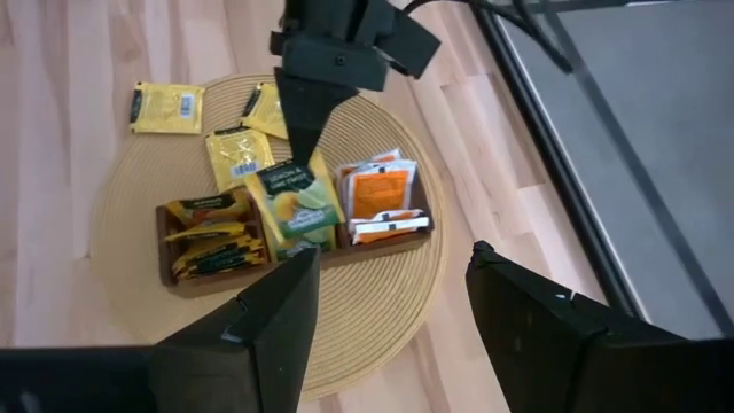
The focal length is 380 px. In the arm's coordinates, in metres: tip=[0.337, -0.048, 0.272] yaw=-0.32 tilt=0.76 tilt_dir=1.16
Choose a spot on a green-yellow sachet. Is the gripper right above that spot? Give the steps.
Green-yellow sachet: pixel (301, 203)
Going straight down, the gripper lands at: (349, 334)
Gap right in the image: about -0.047 m
Gap up in the image: about 0.097 m
Image right, in the arm's axes = (cos(yaw), sin(yaw)) = (cos(-0.32), sin(-0.32)) = (0.949, -0.315)
Image up, in the arm's axes = (-sin(yaw), cos(yaw)) = (0.315, 0.949)
Move = gap right * image right + gap up * image up = -0.047 * (0.949, -0.315) + 0.097 * (0.315, 0.949) = (-0.014, 0.107) m
Target = tip + move = (0.337, -0.048) + (-0.014, 0.107) = (0.323, 0.059) m
Distance to move = sqrt((-0.014)^2 + 0.107^2) = 0.108 m
Lined up (within 0.02 m)? 0.108 >= 0.02, so no
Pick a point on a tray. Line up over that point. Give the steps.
Tray: pixel (372, 247)
Going straight down, the gripper lands at: (349, 334)
Gap right in the image: about 0.017 m
Gap up in the image: about 0.075 m
Image right, in the arm's axes = (cos(yaw), sin(yaw)) = (cos(-0.32), sin(-0.32)) = (0.949, -0.315)
Image up, in the arm's axes = (-sin(yaw), cos(yaw)) = (0.315, 0.949)
Move = gap right * image right + gap up * image up = 0.017 * (0.949, -0.315) + 0.075 * (0.315, 0.949) = (0.040, 0.066) m
Target = tip + move = (0.337, -0.048) + (0.040, 0.066) = (0.377, 0.018) m
Distance to move = sqrt(0.040^2 + 0.066^2) = 0.077 m
Lined up before moving (within 0.02 m)? 0.077 >= 0.02, so no
